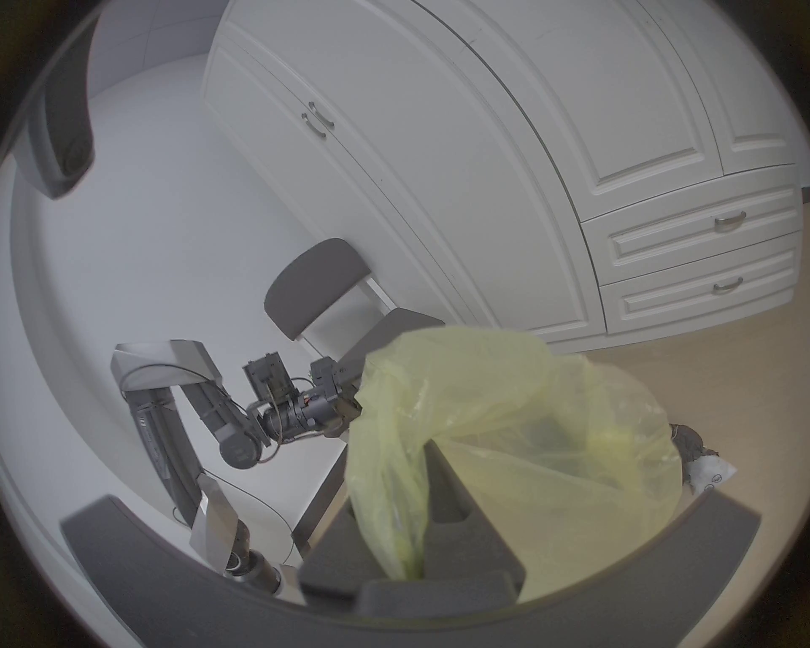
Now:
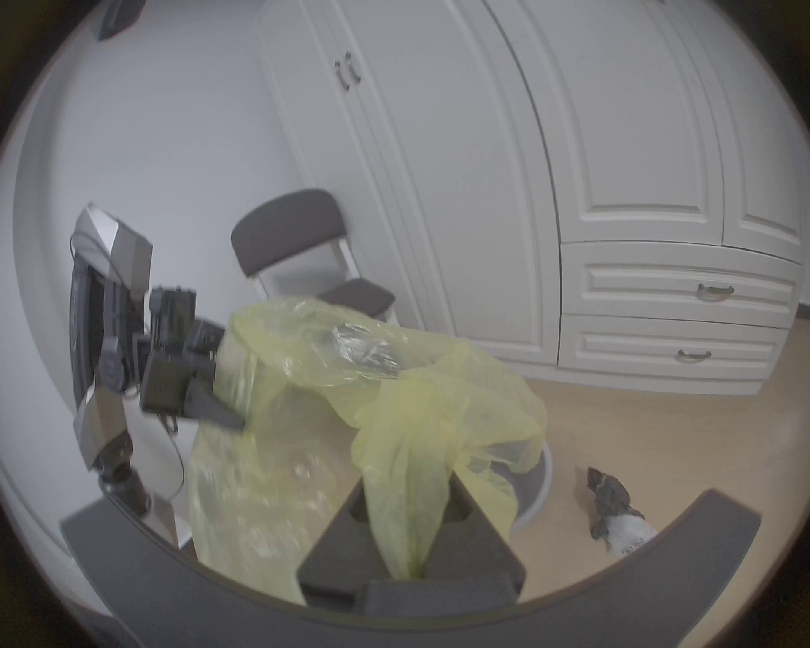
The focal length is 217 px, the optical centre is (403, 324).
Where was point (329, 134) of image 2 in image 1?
[322, 184]
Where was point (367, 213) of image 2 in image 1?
[385, 247]
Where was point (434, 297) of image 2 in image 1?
[473, 305]
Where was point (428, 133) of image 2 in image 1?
[421, 156]
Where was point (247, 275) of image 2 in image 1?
[292, 337]
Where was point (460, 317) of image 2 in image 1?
[503, 316]
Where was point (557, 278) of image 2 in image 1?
[586, 255]
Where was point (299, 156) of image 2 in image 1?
[300, 213]
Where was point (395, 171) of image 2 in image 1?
[400, 202]
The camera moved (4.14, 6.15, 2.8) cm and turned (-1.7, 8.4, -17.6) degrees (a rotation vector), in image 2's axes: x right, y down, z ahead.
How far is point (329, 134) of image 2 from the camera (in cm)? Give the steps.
Match in image 1: (322, 184)
Lens distortion: too large to triangulate
Depth ≈ 53.8 cm
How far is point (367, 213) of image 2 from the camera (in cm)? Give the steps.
Match in image 1: (385, 247)
Lens distortion: too large to triangulate
Depth ≈ 65.3 cm
